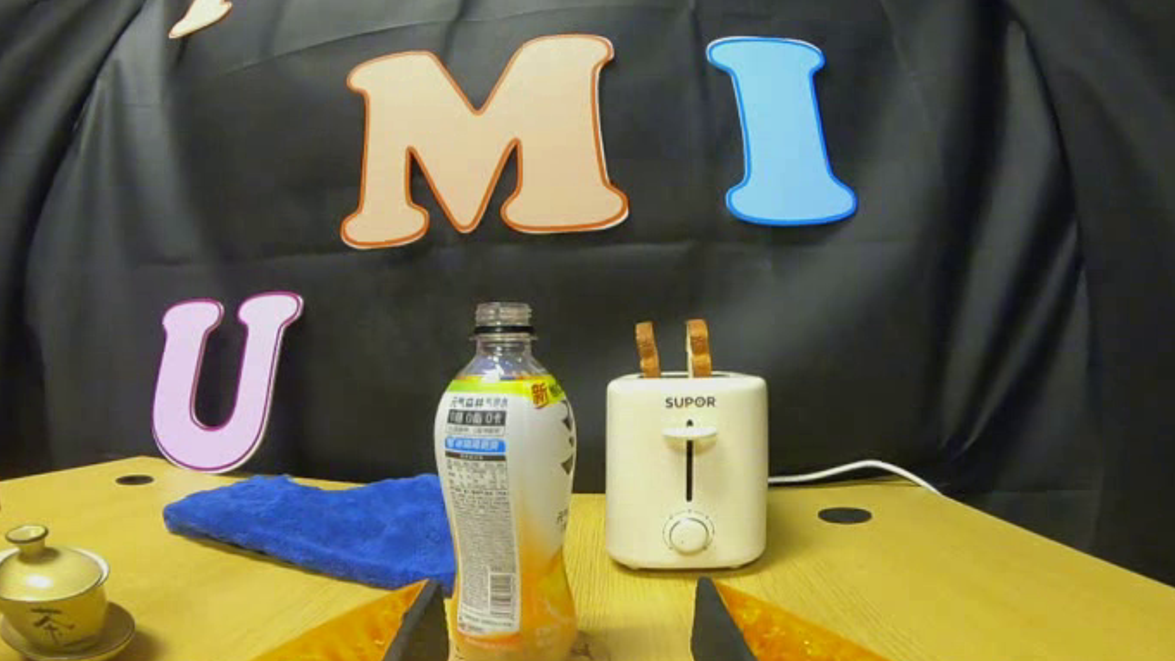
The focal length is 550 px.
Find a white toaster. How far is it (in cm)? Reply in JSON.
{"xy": [689, 421], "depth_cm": 41.8}
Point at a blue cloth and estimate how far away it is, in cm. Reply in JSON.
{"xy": [359, 534], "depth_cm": 41.6}
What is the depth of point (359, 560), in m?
0.385
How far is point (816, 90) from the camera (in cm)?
63.3
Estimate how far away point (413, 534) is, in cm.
42.5
